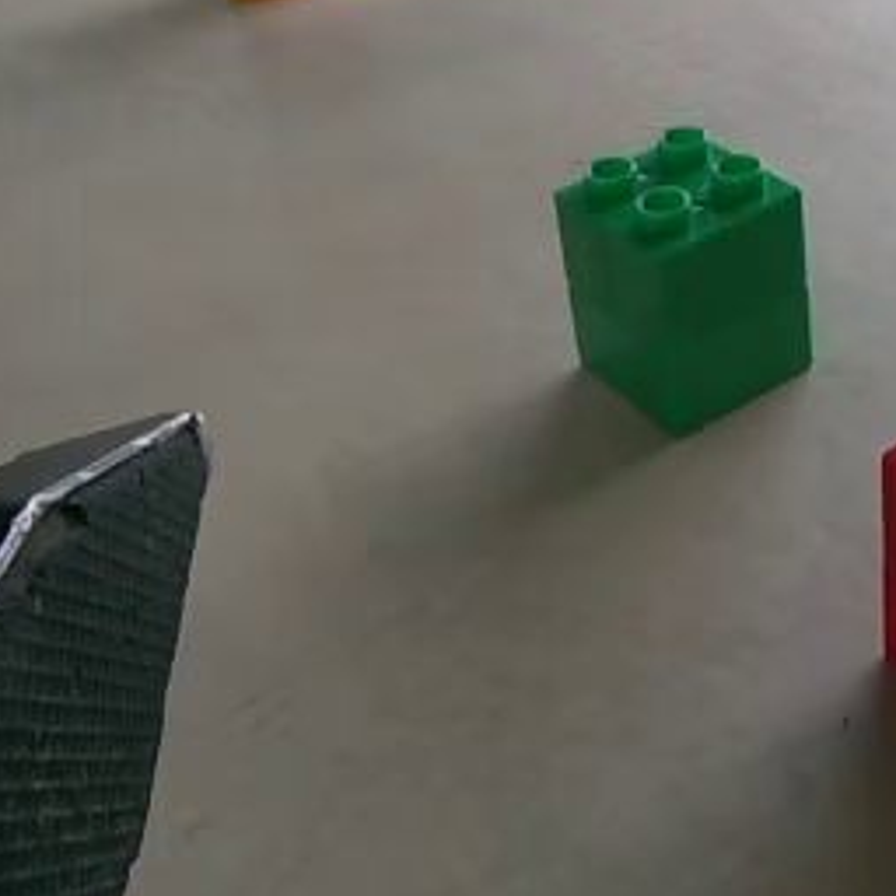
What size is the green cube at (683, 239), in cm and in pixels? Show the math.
Real size ≈ 4.8 cm
Edges: (668, 135), (711, 418)
Size in the image = sqrt((711 - 668)^2 + (418 - 135)^2) = 286 px
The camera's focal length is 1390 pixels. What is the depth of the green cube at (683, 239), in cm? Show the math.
Distance = focal length * real size / size in the image = 1390 * 4.8 / 286 = 23.3 cm
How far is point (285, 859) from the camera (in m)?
0.17
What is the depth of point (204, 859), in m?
0.18
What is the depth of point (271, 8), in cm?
42.4
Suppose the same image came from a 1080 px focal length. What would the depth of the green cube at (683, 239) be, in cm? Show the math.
Distance = focal length * real size / size in the image = 1080 * 4.8 / 286 = 18.1 cm
